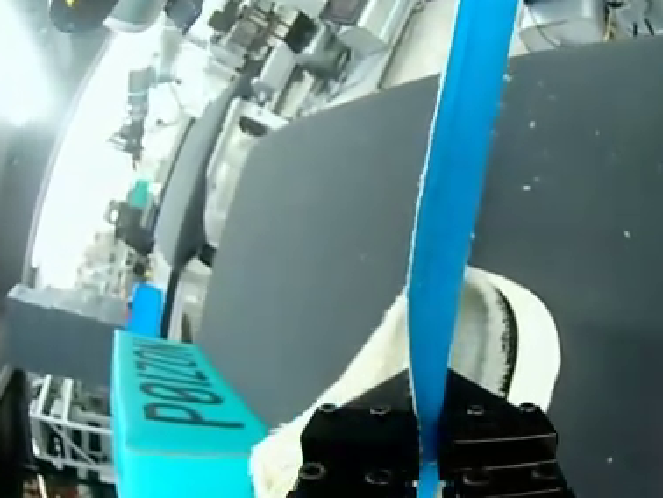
[request] Estimate depth: the spot at pixel (221,383). (Unit: m) No need to be exact.
[reply] 0.46 m
[request] Camera distance of the spot at pixel (567,267), in m? No need to be exact.
[reply] 0.15 m
[request] How far away does the blue insole near (470,142) sit from the point where this was shot, in m? No need to be exact.
[reply] 0.06 m
[request] Relative to the camera, is the spot at pixel (260,51) farther off than the shoe near (511,337)? Return a boolean.
[reply] true
[request] Has the spot at pixel (634,123) got more than 0.06 m of space between it and the camera? Return a boolean.
[reply] true
[request] Out of the spot at pixel (632,127) and the spot at pixel (490,409), which one is the farther away?
[reply] the spot at pixel (632,127)
[request] Taking 0.4 m as the threshold, is the spot at pixel (558,190) beyond it from the camera? Return a boolean.
[reply] false
[request] If you measured straight from the shoe near (511,337) to the blue insole near (470,142) with a ruler, what would you get, in m? No need to be exact.
[reply] 0.10 m
